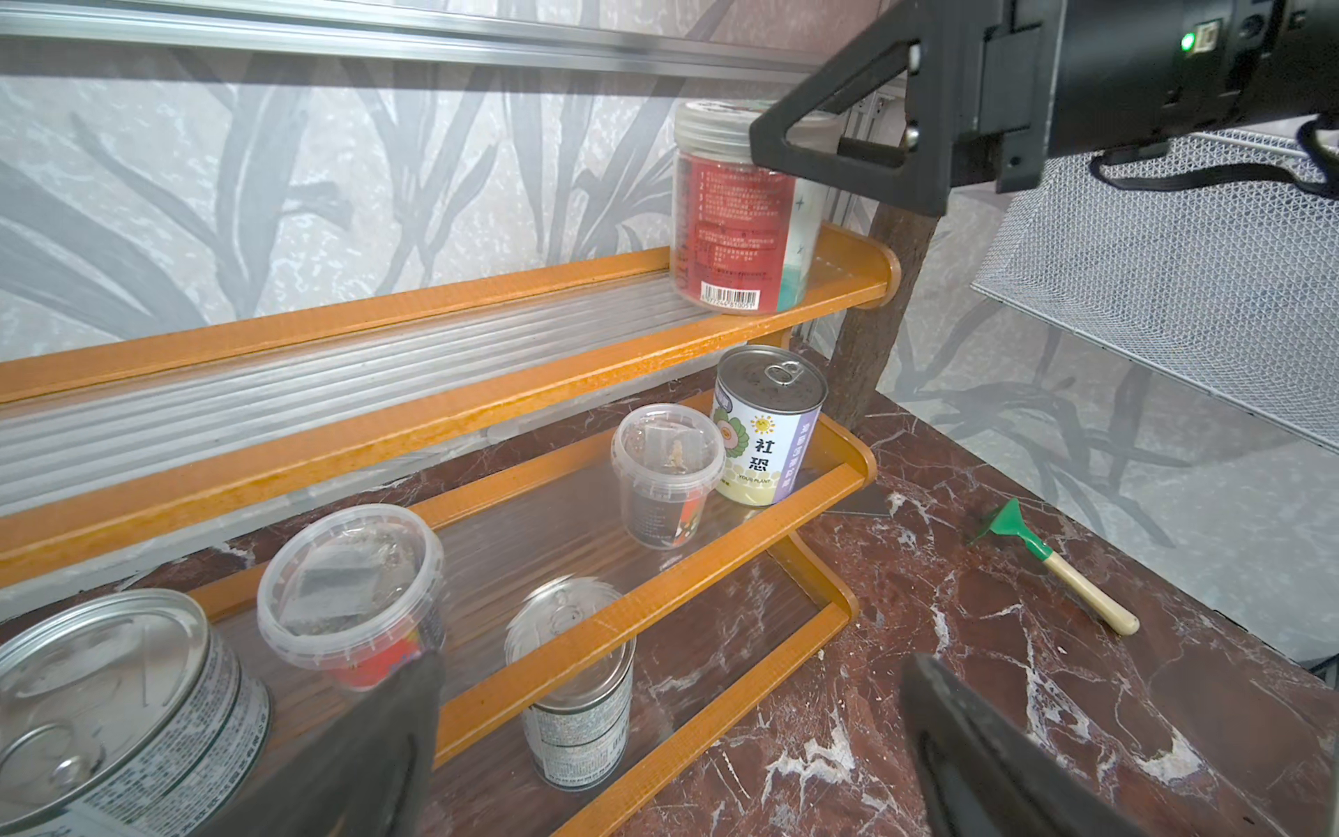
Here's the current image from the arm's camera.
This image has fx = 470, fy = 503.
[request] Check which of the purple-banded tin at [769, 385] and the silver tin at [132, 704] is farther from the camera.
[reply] purple-banded tin
